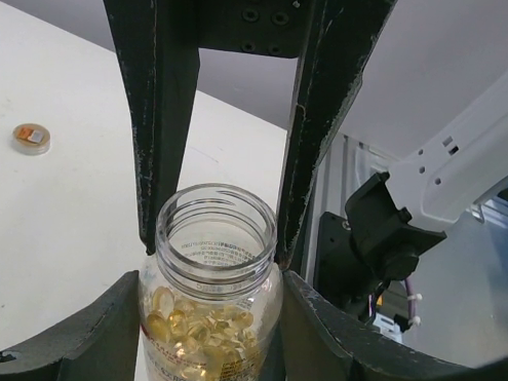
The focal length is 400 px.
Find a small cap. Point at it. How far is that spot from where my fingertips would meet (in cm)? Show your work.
Where the fingertips would meet: pixel (212, 280), depth ≈ 14.9 cm
Small cap: pixel (31, 136), depth ≈ 44.9 cm
Forward = object depth - fingertip depth = 44.9 - 14.9 = 30.0 cm
Right of the fingertips ≈ -20.7 cm
Down from the fingertips ≈ -12.7 cm
Total distance = sqrt(forward^2 + right^2 + down^2) = sqrt(30.0^2 + (-20.7)^2 + (-12.7)^2) = 38.6 cm
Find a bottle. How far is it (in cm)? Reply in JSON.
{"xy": [210, 283], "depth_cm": 11.7}
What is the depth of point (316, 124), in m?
0.103
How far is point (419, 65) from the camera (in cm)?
59.4
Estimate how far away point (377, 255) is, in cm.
38.7
